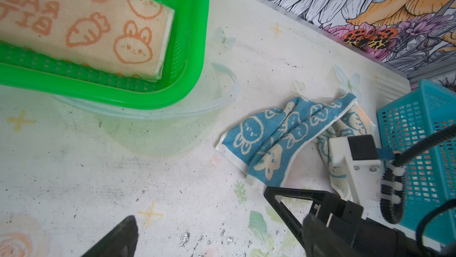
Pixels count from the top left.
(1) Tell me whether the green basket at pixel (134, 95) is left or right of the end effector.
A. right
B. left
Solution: B. left
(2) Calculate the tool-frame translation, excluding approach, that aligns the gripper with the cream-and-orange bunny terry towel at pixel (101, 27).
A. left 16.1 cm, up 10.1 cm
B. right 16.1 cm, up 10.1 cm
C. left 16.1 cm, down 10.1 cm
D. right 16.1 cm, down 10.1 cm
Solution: A. left 16.1 cm, up 10.1 cm
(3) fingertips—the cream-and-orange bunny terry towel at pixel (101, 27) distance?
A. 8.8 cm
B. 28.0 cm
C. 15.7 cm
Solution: B. 28.0 cm
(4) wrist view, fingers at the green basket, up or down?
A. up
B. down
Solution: A. up
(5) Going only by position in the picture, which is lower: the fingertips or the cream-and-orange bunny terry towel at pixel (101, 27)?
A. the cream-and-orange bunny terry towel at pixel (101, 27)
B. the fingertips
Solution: B. the fingertips
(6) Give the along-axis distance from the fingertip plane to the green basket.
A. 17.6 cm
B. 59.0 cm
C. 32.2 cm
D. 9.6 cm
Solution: D. 9.6 cm
